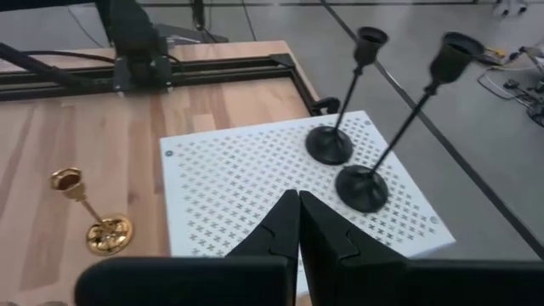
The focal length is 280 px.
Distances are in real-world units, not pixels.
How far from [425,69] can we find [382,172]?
100.86 inches

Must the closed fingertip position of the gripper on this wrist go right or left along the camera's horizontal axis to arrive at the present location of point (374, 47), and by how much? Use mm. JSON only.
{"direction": "right", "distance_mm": 87}

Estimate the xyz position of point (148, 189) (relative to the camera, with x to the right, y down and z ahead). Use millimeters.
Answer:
(-221, 61, 490)

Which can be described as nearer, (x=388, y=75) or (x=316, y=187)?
(x=316, y=187)

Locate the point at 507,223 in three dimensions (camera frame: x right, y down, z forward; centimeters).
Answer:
(132.5, 39.3, 155.8)

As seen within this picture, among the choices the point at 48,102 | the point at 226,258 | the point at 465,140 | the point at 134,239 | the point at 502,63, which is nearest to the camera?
the point at 226,258

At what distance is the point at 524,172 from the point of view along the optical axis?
1828 mm

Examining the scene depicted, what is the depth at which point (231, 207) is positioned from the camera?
0.32 meters

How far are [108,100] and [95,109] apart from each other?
3.3cm

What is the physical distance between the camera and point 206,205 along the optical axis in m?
0.32

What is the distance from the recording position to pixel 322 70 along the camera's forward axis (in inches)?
89.83

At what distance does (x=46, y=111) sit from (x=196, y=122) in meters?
0.31

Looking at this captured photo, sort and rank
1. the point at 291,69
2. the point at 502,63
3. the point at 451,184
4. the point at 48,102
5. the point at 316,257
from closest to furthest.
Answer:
the point at 316,257 → the point at 48,102 → the point at 291,69 → the point at 451,184 → the point at 502,63

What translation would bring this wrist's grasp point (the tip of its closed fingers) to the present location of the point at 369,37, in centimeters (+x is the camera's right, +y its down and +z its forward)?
(8.3, -13.2, 15.9)

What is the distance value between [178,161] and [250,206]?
108 mm

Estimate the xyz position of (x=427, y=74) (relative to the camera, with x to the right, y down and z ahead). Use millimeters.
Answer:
(1363, -709, 2439)

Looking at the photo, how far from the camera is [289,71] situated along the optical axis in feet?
2.43

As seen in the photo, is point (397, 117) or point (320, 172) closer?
point (320, 172)

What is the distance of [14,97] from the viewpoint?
576 millimetres

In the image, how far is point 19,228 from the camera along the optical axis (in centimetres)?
42.1

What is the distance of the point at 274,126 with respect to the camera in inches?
16.12

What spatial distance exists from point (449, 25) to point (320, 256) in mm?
3930

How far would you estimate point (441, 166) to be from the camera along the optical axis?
5.827ft

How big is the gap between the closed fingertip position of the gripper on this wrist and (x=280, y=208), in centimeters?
2.4

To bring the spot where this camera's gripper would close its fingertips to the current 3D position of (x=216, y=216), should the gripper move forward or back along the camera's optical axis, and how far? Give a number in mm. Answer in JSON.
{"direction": "forward", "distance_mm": 202}

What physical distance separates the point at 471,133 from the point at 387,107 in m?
0.63

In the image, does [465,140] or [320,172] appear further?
[465,140]
